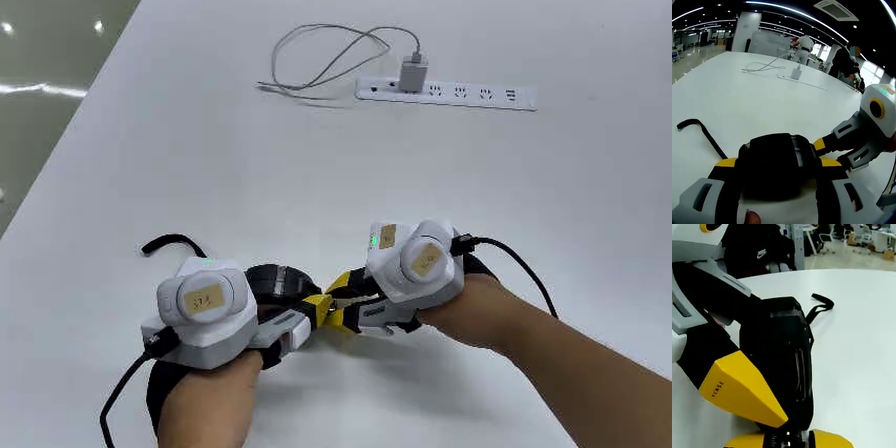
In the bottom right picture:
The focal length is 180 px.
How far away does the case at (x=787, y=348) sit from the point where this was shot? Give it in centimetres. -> 10.6 cm
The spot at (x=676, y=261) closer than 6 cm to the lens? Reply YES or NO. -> NO
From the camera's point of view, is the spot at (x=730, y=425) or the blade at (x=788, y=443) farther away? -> The spot at (x=730, y=425)
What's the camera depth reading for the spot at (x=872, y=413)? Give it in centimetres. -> 13.3 cm
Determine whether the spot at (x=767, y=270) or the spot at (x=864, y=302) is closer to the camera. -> The spot at (x=864, y=302)
